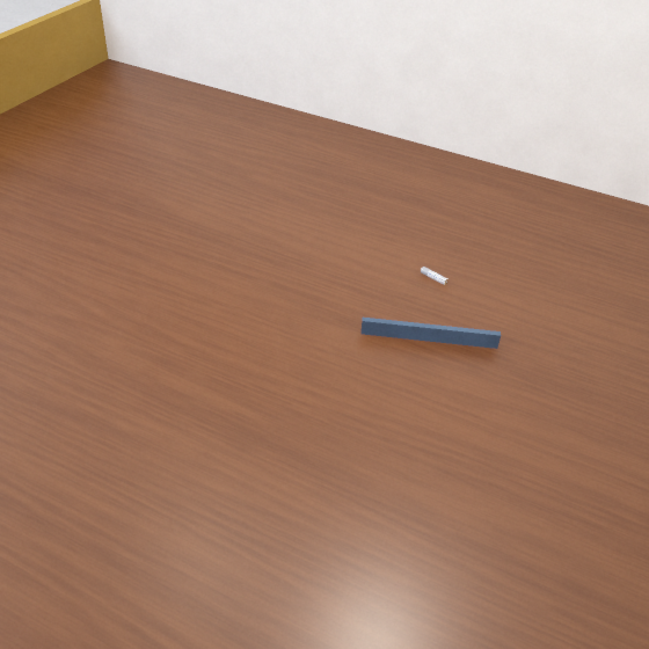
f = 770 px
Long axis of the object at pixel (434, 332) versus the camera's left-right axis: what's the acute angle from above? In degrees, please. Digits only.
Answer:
7
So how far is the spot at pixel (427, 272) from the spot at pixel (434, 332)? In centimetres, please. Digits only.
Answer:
14.6
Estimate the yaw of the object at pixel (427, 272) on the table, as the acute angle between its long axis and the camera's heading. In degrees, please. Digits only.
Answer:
50
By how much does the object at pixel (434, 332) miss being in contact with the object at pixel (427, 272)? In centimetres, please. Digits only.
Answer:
11.8
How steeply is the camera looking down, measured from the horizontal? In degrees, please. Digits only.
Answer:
41
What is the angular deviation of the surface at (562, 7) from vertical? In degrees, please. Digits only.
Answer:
0
